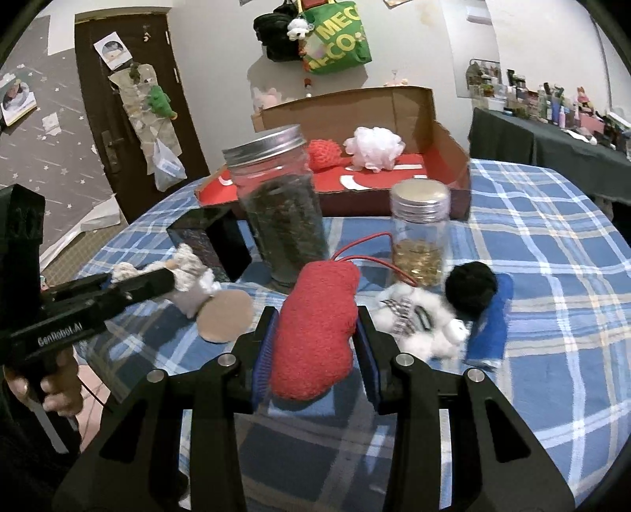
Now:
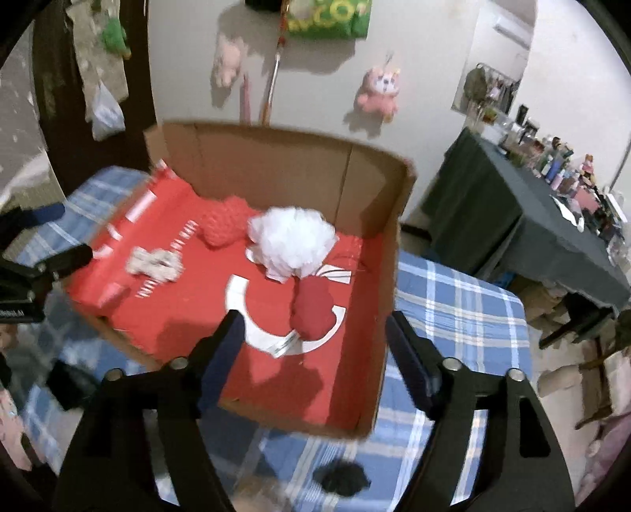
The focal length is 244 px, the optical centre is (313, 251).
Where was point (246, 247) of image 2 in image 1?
[343, 167]
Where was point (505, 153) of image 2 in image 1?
[511, 112]
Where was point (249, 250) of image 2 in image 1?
[346, 167]
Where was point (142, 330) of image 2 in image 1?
hidden
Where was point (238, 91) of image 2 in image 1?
hidden
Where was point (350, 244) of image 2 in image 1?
[414, 156]
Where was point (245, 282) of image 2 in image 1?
[351, 176]
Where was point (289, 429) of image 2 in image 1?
hidden
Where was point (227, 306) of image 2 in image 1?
[343, 185]
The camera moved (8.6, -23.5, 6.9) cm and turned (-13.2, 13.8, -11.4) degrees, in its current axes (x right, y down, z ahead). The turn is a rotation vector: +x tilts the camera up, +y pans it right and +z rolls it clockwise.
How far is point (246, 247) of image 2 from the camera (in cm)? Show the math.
Match in image 1: (343, 167)
Lens distortion: small
Corrected for the turn = (343, 167) rotated by (13.2, -13.8, 11.4) degrees = (308, 101)
Shift in y = 101 - 247 = -146 px
Pixels from centre = 101 - 251 = -150 px
Depth = (focal length * move down - pixels from centre * move ahead) / shift = (244 * (-23.5) - (-150) * 6.9) / (-146) = (-5734 - (-1035)) / (-146) = -4699 / (-146) = 32.2 cm
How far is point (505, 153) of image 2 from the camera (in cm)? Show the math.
Match in image 1: (511, 112)
Lens distortion: too large to triangulate
Estimated depth: about 71.2 cm
